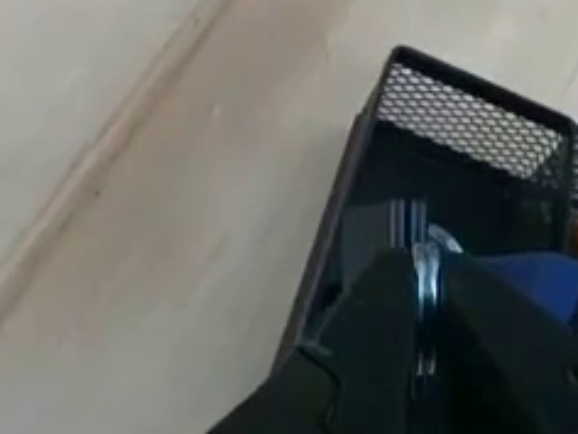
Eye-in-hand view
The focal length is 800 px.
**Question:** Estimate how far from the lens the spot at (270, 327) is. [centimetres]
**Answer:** About 19.6 cm

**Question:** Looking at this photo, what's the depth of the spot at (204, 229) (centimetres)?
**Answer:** About 20.4 cm

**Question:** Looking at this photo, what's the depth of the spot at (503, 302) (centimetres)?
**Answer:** About 8.6 cm

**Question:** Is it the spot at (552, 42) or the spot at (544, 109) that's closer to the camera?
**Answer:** The spot at (544, 109)

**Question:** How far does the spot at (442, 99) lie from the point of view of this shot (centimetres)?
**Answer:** About 20.0 cm

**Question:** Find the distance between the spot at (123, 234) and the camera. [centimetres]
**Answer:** About 19.9 cm

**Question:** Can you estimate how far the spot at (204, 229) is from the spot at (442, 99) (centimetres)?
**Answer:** About 6.9 cm

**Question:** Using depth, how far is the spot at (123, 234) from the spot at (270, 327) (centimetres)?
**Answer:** About 4.2 cm

